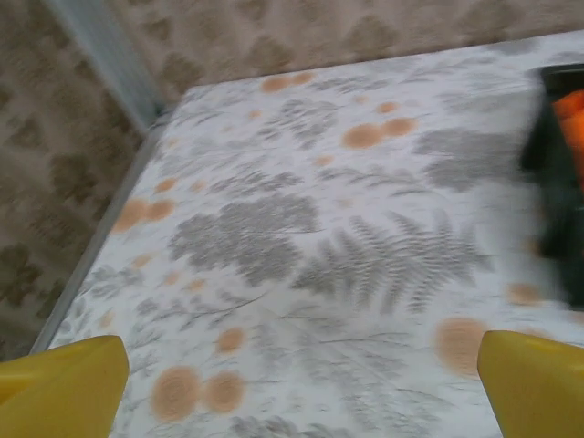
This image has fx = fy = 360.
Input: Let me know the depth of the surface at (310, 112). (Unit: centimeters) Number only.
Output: 44.5
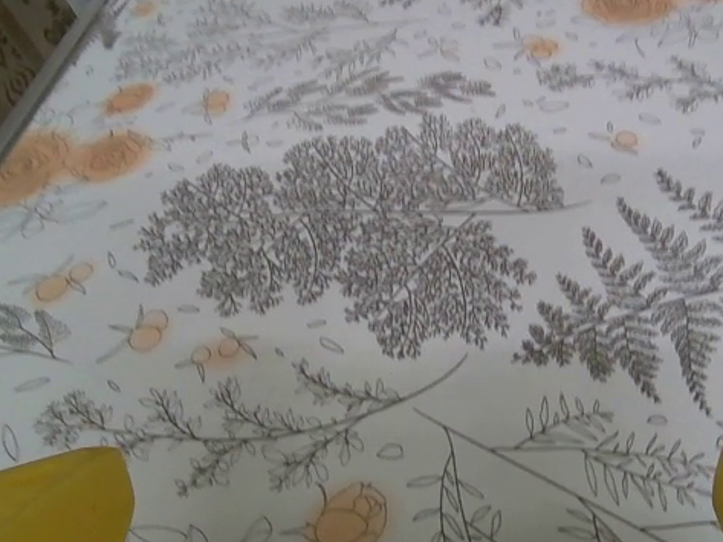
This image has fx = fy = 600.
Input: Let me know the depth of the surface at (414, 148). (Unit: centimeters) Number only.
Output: 23.1
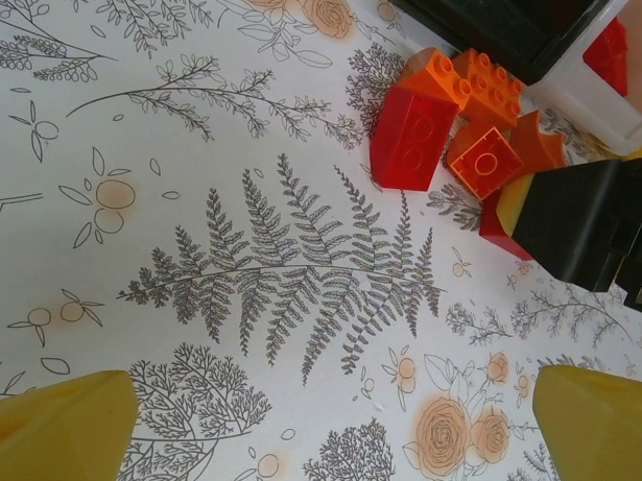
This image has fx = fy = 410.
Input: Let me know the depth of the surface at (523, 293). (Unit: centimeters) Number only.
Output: 26.5
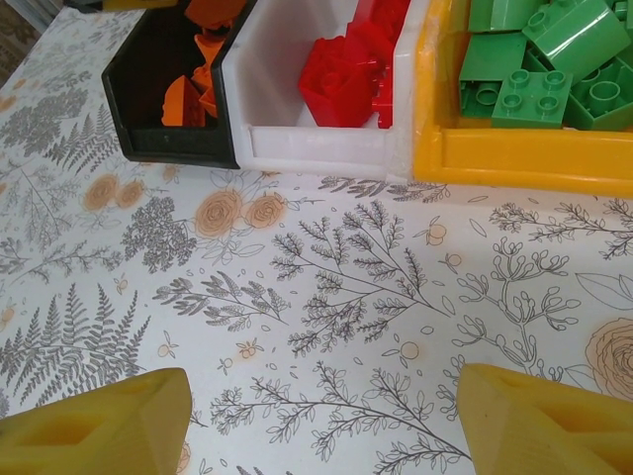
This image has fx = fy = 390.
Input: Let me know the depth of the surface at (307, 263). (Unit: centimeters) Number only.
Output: 24.5
